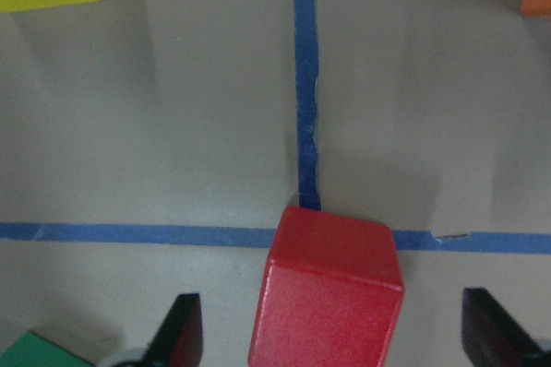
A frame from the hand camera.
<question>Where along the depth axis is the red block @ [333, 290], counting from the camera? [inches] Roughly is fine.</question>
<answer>Approximately 6 inches</answer>
